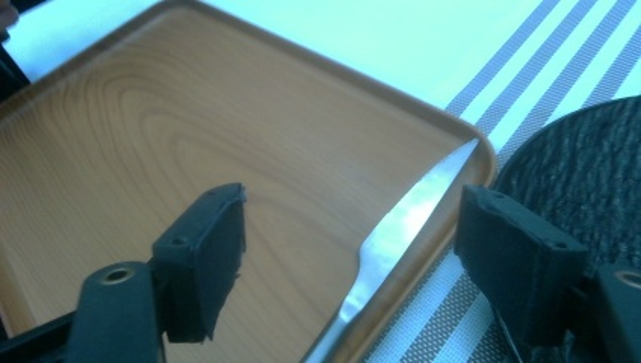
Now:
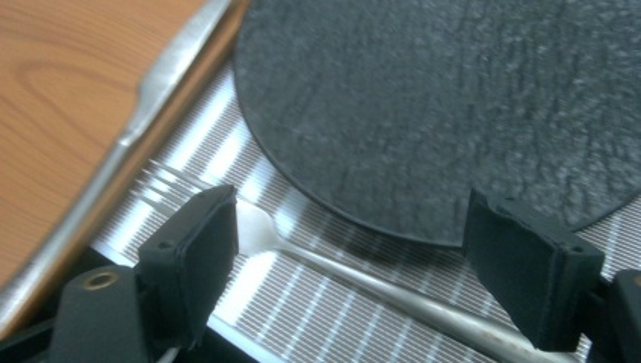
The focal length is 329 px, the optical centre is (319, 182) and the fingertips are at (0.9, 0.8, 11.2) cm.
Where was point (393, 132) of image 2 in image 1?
out of view
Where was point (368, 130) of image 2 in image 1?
out of view
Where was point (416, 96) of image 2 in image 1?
out of view
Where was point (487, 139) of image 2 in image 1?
out of view
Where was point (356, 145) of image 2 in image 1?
out of view
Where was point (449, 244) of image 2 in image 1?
out of view
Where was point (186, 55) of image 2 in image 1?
[413, 225]
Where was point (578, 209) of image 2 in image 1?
out of view
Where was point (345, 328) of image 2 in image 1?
out of view
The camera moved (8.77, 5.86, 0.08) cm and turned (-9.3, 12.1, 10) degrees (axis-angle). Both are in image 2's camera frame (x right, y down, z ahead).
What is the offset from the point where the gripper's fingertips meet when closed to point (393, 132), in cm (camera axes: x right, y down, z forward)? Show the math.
Match in image 1: out of view, so can't triangulate
Estimated depth ≈ 15.6 cm
Right of the camera = (x − centre x) × depth / focal length = (393 − 319) × 15.6 / 329 = 3.5 cm
Down from the camera = (y − centre y) × depth / focal length = (132 − 182) × 15.6 / 329 = -2.4 cm
Offset = (right, down, depth) − fingertips = (3.5, -2.4, 15.6) − (0.9, 0.8, 11.2) = (2.6, -3.2, 4.4) cm
Is that point where the fingertips would close? no
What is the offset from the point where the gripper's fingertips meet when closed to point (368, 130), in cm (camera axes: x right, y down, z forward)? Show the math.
Match in image 1: out of view, so can't triangulate
Estimated depth ≈ 15.6 cm
Right of the camera = (x − centre x) × depth / focal length = (368 − 319) × 15.6 / 329 = 2.3 cm
Down from the camera = (y − centre y) × depth / focal length = (130 − 182) × 15.6 / 329 = -2.5 cm
Offset = (right, down, depth) − fingertips = (2.3, -2.5, 15.6) − (0.9, 0.8, 11.2) = (1.4, -3.3, 4.4) cm
Is that point where the fingertips would close? no
